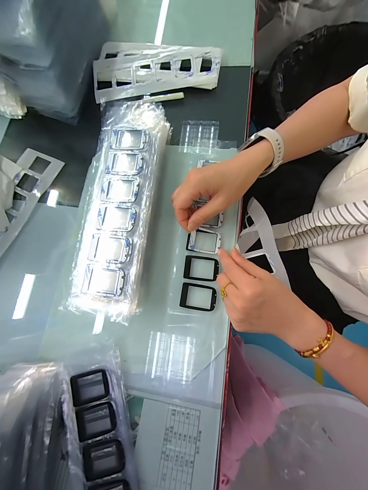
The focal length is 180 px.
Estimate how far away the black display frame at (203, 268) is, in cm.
27.6
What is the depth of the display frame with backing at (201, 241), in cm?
27.6
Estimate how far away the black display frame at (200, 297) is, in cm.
26.8
